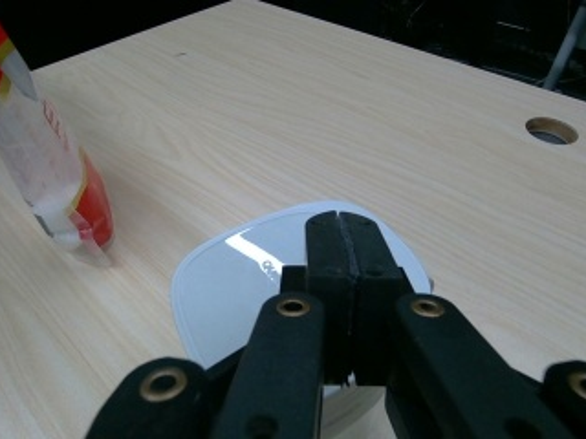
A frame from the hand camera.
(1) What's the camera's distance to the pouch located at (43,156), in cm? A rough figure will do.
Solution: Depth: 23 centimeters.
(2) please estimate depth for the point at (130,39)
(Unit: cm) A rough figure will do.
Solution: Around 58 centimeters.
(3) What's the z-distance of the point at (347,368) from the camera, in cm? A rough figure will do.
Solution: The camera is 8 centimeters from the point at (347,368).
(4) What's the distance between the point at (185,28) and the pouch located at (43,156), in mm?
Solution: About 449 millimeters.
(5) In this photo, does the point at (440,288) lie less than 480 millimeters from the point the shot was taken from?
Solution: yep
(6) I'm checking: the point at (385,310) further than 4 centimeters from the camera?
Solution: yep
